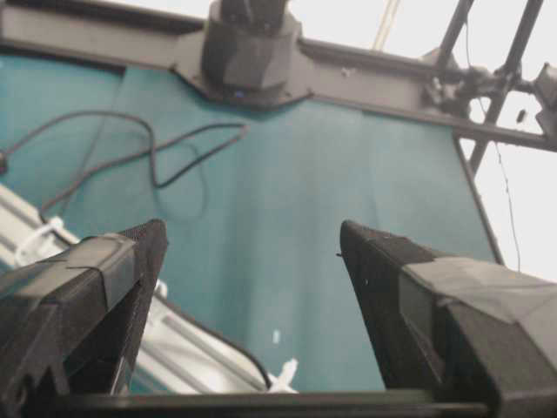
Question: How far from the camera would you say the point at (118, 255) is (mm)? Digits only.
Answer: 120

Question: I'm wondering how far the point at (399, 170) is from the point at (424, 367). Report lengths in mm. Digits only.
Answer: 610

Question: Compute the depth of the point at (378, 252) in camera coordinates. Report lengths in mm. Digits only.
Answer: 133

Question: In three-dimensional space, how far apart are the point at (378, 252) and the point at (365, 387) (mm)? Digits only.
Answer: 367

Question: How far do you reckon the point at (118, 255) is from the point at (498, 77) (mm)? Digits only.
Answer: 883

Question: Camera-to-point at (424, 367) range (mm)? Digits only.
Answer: 125

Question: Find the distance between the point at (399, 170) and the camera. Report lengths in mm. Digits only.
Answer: 714

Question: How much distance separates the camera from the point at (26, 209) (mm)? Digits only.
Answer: 507

